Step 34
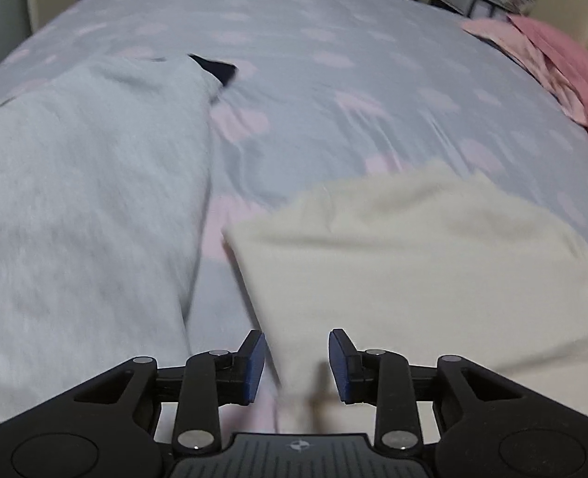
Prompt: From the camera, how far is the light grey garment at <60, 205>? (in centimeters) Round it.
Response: 19cm

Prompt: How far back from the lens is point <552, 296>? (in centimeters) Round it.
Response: 26cm

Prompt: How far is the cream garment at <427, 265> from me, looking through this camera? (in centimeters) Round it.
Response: 26cm

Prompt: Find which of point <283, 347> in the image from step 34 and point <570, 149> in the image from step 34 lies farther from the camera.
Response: point <570, 149> in the image from step 34

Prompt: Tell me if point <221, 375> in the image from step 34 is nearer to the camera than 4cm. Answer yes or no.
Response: no

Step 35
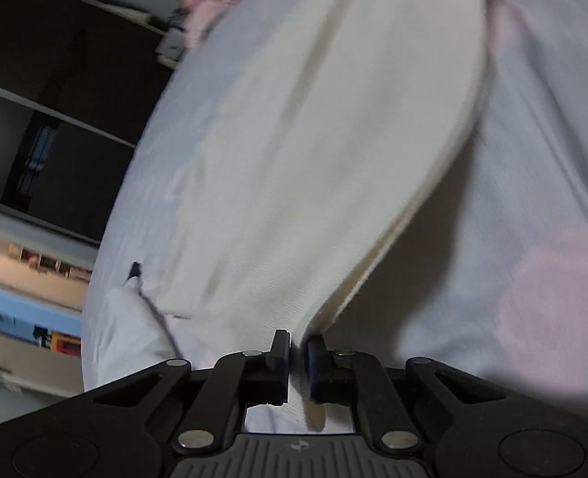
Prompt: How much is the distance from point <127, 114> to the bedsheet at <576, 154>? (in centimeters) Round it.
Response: 272cm

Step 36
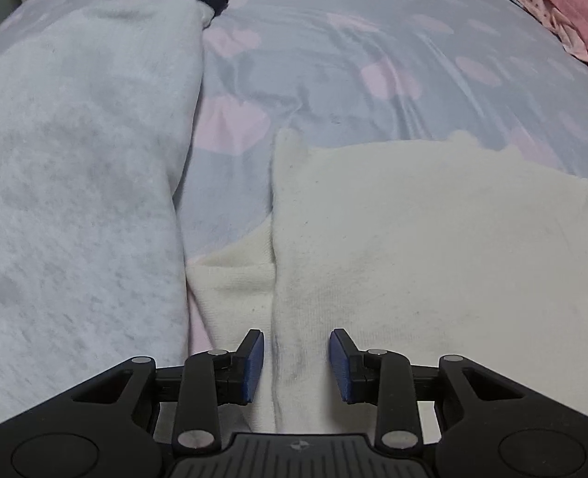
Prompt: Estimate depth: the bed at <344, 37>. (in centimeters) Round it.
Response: 36cm

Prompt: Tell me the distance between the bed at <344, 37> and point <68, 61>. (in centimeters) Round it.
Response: 30cm

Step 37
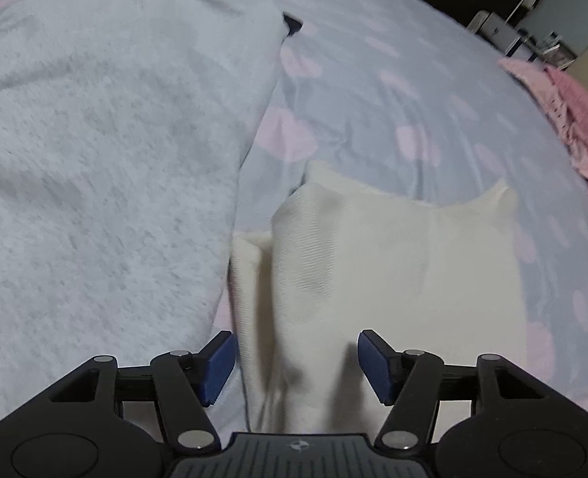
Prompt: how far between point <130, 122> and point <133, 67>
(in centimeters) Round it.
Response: 5cm

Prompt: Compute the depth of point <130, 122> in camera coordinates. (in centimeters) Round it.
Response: 19cm

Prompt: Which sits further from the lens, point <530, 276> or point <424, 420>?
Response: point <530, 276>

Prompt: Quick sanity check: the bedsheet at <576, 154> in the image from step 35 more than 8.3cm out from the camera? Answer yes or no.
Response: yes

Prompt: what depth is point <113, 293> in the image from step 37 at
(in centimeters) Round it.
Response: 15cm

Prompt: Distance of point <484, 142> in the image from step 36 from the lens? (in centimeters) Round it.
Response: 29cm

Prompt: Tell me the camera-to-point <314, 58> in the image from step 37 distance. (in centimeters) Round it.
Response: 41cm

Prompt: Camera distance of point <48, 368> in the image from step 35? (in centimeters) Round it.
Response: 174cm

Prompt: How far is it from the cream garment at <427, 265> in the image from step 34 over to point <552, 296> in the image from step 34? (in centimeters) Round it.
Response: 14cm

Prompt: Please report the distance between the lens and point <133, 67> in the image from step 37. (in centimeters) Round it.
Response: 20cm

